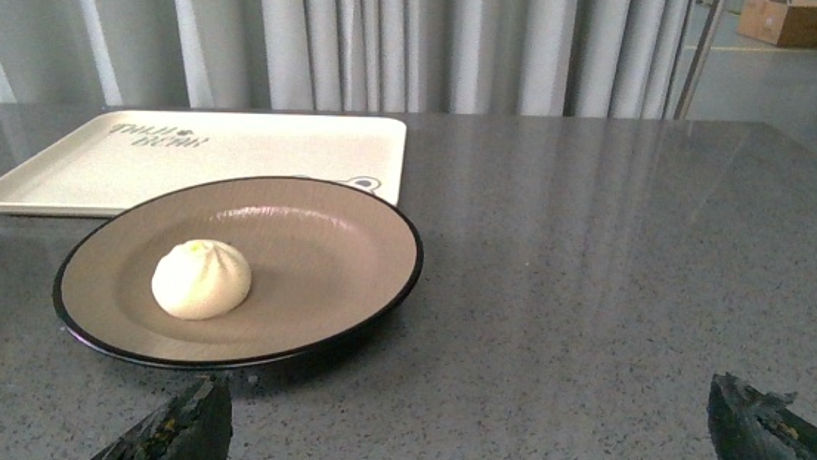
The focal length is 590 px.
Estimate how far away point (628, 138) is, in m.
0.738
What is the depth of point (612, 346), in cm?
37.8
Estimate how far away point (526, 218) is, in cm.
53.6
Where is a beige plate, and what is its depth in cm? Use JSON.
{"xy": [331, 252], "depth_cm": 42.5}
